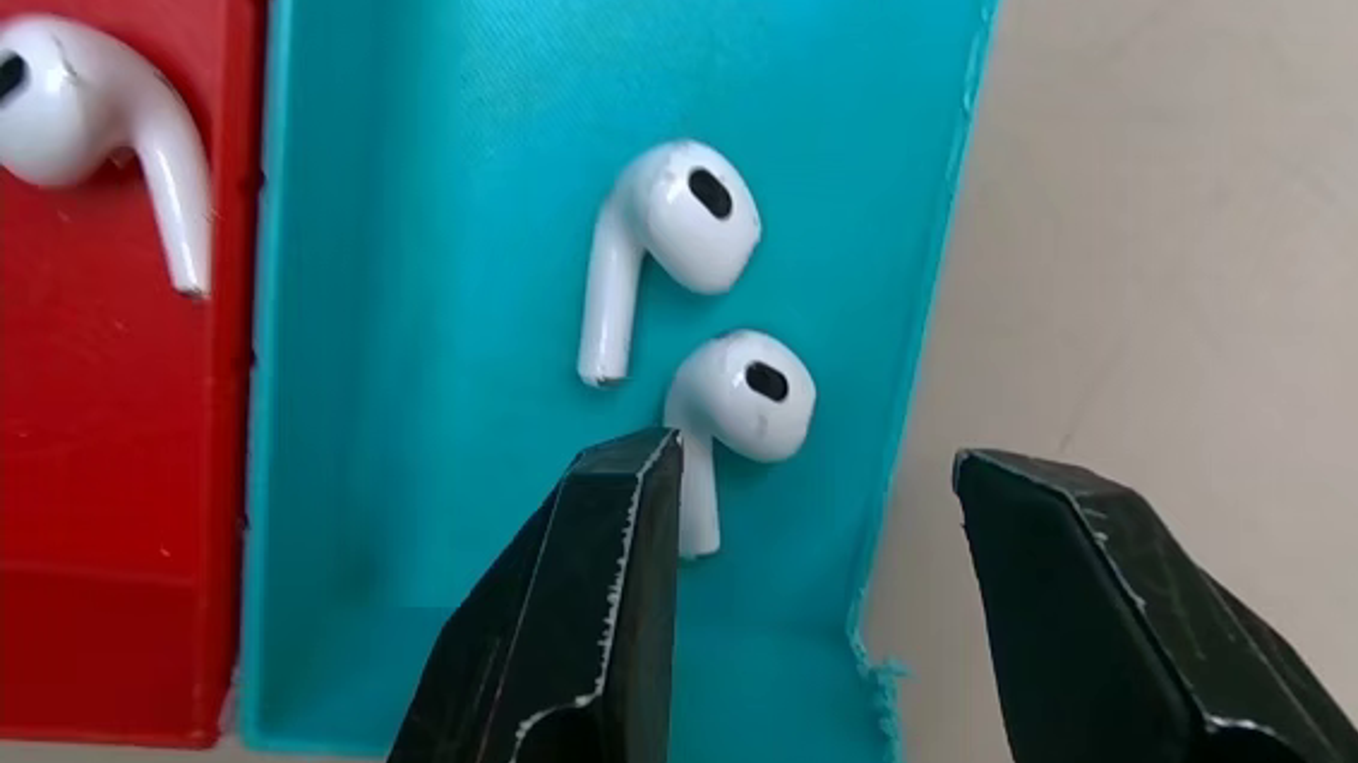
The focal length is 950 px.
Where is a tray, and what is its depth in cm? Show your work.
Location: (497, 20)
Edge pixels: (259, 276), (928, 310)
Apparent size = √((928 - 259)² + (310 - 276)²) = 670 px
Real size ≈ 7.8 cm
Depth = focal length × real size / apparent size = 950 × 7.8 / 670 = 11.1 cm
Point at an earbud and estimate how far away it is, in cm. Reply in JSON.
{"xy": [82, 97], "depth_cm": 9.6}
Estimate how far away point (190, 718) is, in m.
0.099
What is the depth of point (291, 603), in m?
0.102
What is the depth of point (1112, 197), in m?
0.125
